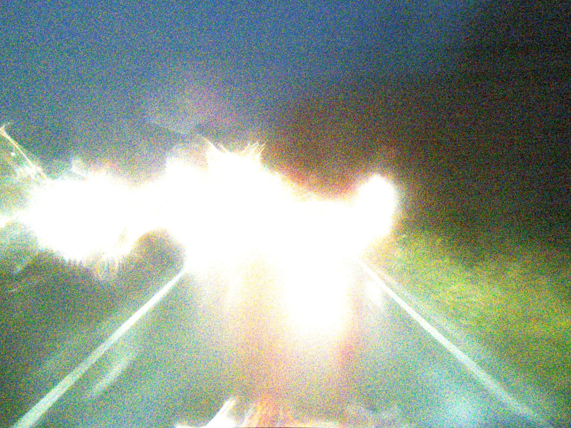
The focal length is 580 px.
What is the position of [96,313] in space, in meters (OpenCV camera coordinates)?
(-2.93, 1.48, 8.93)

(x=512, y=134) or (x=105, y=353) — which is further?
(x=512, y=134)

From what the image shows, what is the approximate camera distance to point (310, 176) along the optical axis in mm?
16369

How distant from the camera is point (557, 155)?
59.9 feet

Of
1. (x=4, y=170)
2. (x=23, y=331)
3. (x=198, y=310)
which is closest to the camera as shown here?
(x=23, y=331)

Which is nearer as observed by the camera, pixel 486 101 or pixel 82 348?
pixel 82 348

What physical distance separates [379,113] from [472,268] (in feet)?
69.7

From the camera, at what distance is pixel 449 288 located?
10.9 metres

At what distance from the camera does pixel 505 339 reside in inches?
264

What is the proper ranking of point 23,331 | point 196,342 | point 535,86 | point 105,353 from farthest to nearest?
point 535,86
point 23,331
point 196,342
point 105,353

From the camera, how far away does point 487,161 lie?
24.1 metres

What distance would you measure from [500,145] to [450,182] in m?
6.10

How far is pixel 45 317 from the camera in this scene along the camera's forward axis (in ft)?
28.4

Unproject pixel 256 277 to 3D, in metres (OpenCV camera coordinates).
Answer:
(-0.82, 1.70, 16.24)

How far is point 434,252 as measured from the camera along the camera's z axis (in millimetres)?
17335

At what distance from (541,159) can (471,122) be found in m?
10.6

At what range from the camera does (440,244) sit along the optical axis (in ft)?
57.6

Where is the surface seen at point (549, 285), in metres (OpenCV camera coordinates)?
(4.09, 1.05, 9.00)

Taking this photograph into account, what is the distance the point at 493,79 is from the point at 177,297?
69.2 ft

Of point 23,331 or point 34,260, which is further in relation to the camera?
point 34,260

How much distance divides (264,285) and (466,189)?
16051 millimetres

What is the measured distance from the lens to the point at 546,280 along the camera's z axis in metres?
9.42

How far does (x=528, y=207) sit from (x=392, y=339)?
11824 mm
